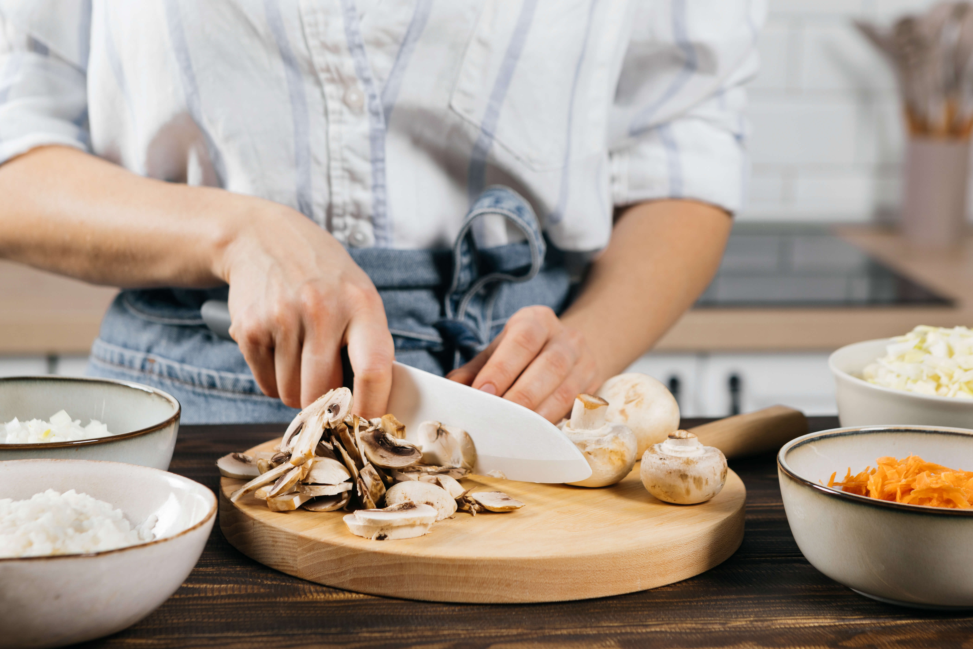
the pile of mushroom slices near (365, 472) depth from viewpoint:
79 cm
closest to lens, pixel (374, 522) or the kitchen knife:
pixel (374, 522)
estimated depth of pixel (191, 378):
106 cm
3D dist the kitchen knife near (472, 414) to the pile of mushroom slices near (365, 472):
11 cm
